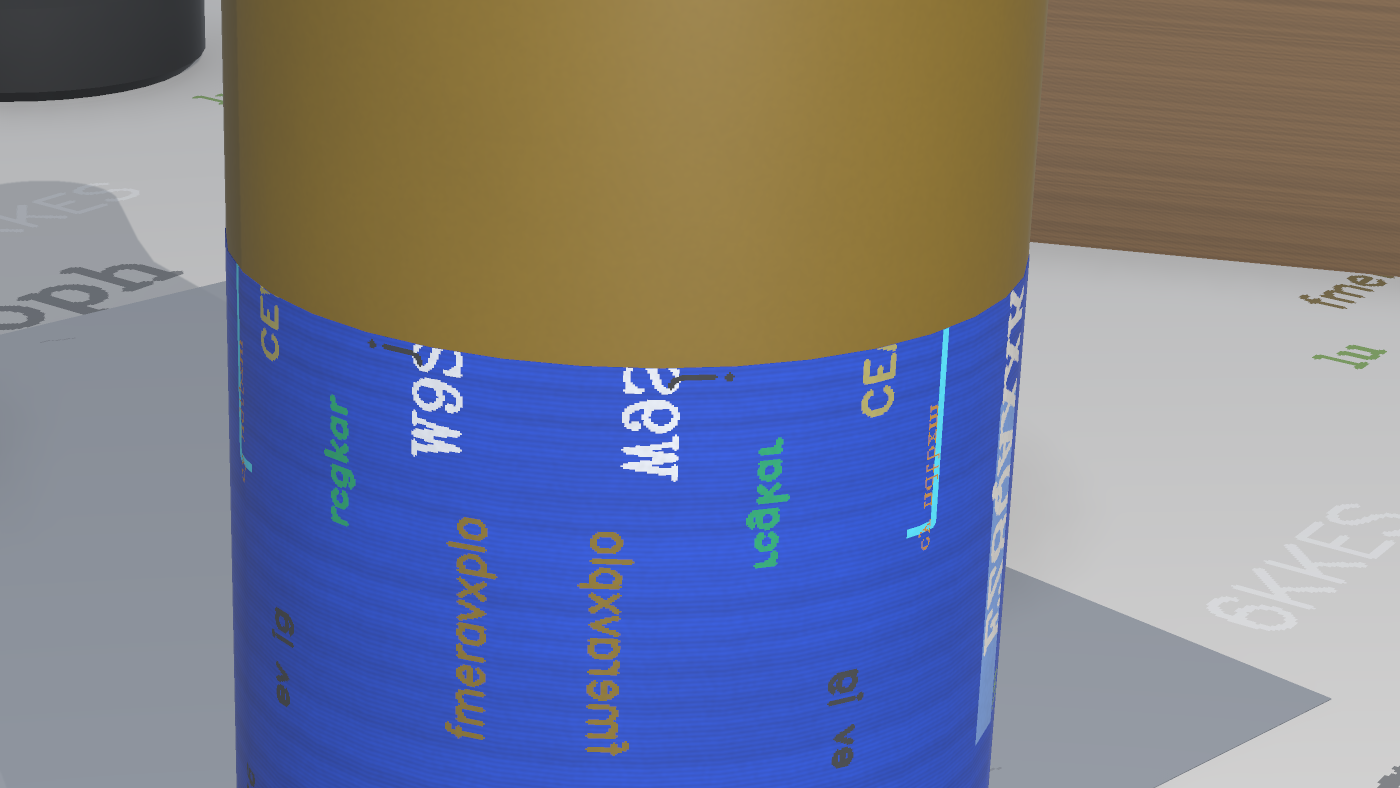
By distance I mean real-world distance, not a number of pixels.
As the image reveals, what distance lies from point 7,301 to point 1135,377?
28.9cm

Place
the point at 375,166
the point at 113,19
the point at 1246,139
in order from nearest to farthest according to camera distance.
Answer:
the point at 375,166 → the point at 1246,139 → the point at 113,19

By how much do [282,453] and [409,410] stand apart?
0.069ft

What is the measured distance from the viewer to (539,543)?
0.974 feet

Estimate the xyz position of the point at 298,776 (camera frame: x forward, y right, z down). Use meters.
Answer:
(0.322, -0.043, 0.041)

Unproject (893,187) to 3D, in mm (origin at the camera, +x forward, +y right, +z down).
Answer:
(292, 19, -20)

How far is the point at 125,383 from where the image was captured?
0.72m

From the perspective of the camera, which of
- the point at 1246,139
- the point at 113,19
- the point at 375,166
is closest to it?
the point at 375,166

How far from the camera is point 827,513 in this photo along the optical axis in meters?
0.30

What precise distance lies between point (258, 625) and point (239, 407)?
0.02 meters

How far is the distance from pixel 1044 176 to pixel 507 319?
1.874ft

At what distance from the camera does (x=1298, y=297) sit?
2.673 feet

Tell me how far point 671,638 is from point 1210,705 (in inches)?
11.67

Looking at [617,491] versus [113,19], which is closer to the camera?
[617,491]

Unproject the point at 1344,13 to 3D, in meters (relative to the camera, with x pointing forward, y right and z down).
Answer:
(0.814, 0.175, -0.103)

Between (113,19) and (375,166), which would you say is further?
(113,19)

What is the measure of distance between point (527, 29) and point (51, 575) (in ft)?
1.19

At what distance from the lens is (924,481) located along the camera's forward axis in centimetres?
30.8

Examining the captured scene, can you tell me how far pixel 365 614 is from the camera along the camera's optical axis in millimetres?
308

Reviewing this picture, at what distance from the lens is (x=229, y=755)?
543mm

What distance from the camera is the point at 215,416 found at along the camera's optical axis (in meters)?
0.70

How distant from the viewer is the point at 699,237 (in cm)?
28.6
